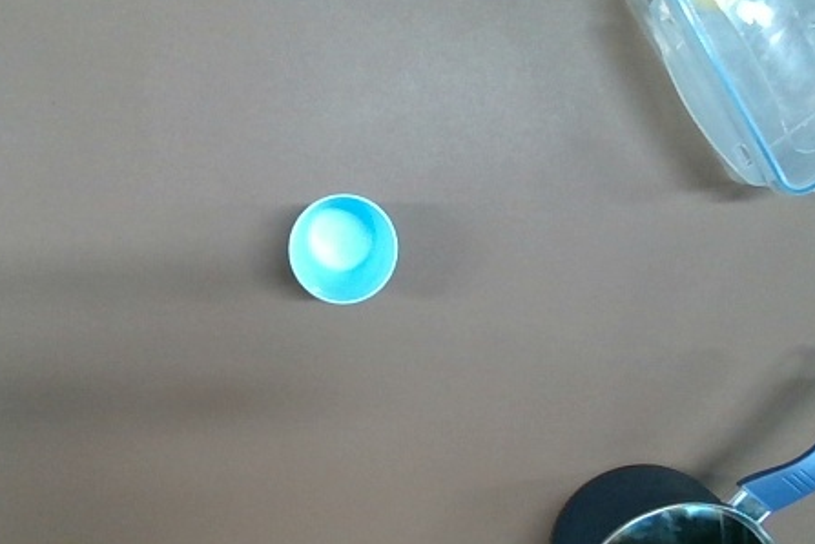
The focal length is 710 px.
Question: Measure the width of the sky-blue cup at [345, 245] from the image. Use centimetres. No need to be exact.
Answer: 8

